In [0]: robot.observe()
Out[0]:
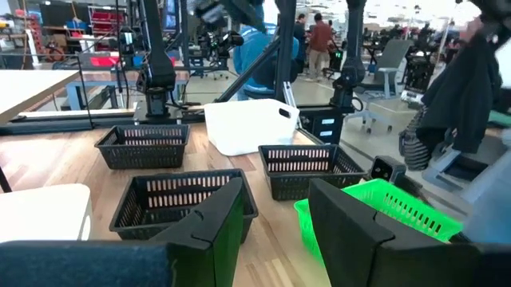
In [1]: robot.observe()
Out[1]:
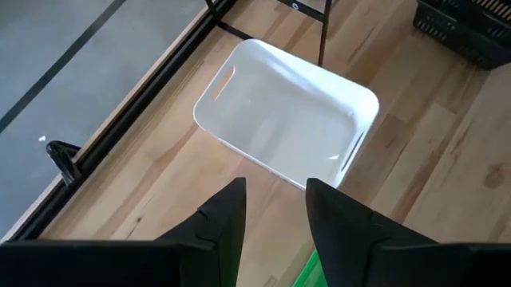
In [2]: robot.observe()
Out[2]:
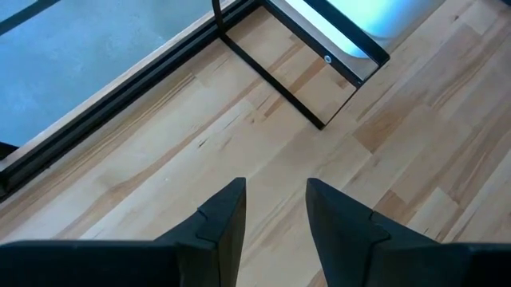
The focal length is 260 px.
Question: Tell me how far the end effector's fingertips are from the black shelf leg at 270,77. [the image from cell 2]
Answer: roughly 286 mm

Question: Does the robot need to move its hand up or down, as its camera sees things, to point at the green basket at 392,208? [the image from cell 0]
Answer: down

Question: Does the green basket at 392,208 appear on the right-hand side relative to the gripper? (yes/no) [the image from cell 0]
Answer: yes

